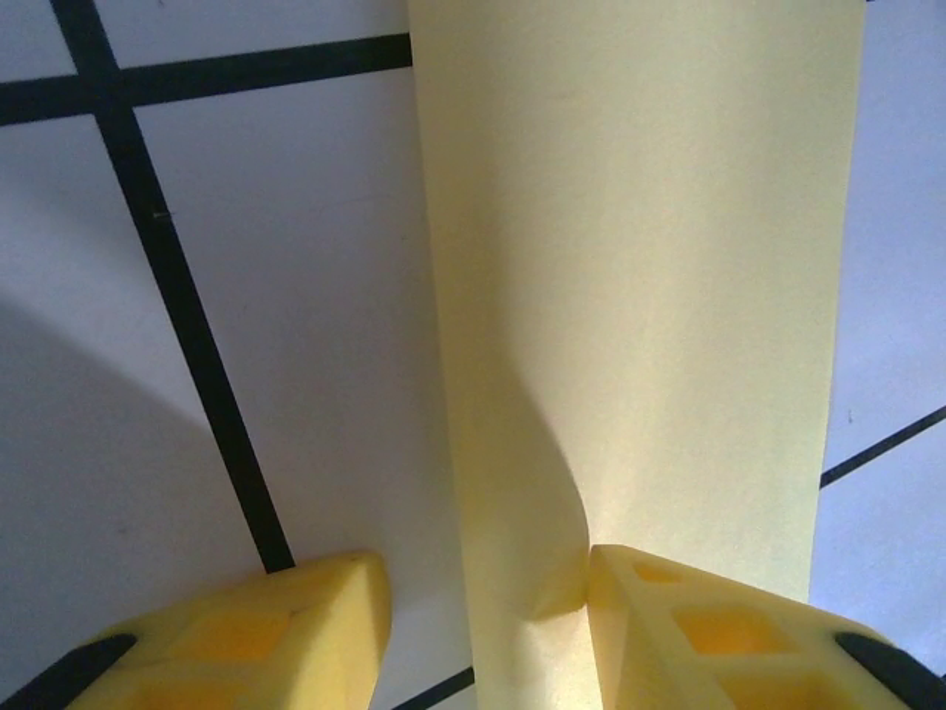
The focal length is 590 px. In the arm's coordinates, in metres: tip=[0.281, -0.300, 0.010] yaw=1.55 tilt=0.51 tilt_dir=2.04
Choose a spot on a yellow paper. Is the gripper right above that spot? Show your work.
Yellow paper: at (636, 159)
Going straight down, the gripper lands at: (475, 567)
Offset right in the image ≈ 0.029 m
Offset up in the image ≈ 0.065 m
Image right, in the arm's axes = (cos(yaw), sin(yaw)) = (cos(1.55), sin(1.55)) = (0.021, 1.000)
Image up, in the arm's axes = (-sin(yaw), cos(yaw)) = (-1.000, 0.021)
Move = offset right · image right + offset up · image up = 0.029 · (0.021, 1.000) + 0.065 · (-1.000, 0.021) = (-0.064, 0.030) m
Target = tip + move = (0.281, -0.300) + (-0.064, 0.030) = (0.217, -0.270) m
Distance to move = √((-0.064)² + 0.030²) = 0.071 m
Lined up (within 0.02 m)? 0.071 ≥ 0.02, so no
